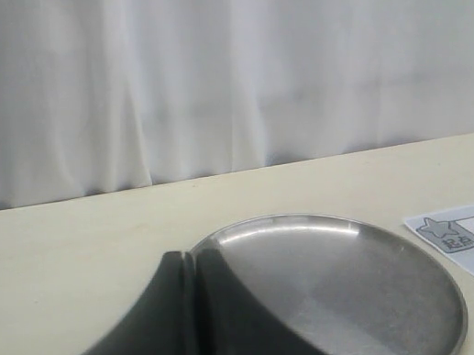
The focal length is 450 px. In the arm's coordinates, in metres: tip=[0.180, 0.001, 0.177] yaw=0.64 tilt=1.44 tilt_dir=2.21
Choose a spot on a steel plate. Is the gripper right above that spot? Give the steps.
Steel plate: at (348, 287)
Spot straight below the gripper: below the image
Error right in the image ≈ 0.137 m
Error up in the image ≈ 0.239 m
Image right, in the arm's axes = (cos(yaw), sin(yaw)) = (cos(0.64), sin(0.64)) = (0.802, 0.597)
Image up, in the arm's axes = (-sin(yaw), cos(yaw)) = (-0.597, 0.802)
Move = error right * image right + error up * image up = 0.137 * (0.802, 0.597) + 0.239 * (-0.597, 0.802) = (-0.033, 0.273) m
Goal = tip + move = (0.180, 0.001) + (-0.033, 0.273) = (0.147, 0.274) m
Distance to move = sqrt((-0.033)^2 + 0.273^2) = 0.275 m
Lined up (within 0.02 m)? 0.275 >= 0.02, so no
